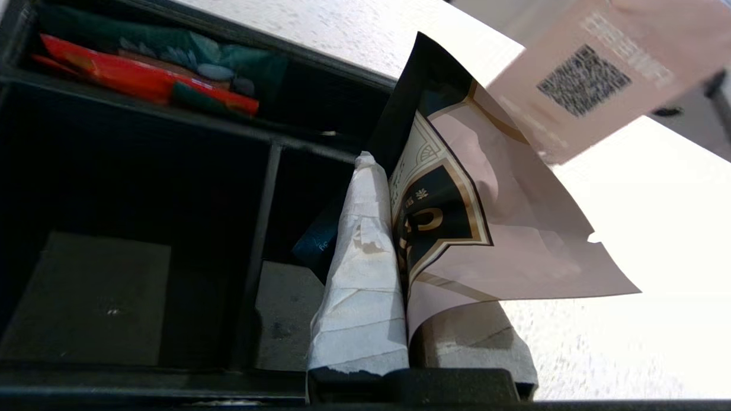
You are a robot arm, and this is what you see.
In camera coordinates, the point at x=527, y=121 has a depth of 0.30 m.
In camera coordinates, the point at x=132, y=105 has a depth of 0.12 m.
In camera coordinates, the point at x=686, y=236 has a depth of 0.41 m.
In camera coordinates, the point at x=693, y=313 has a depth of 0.35 m.
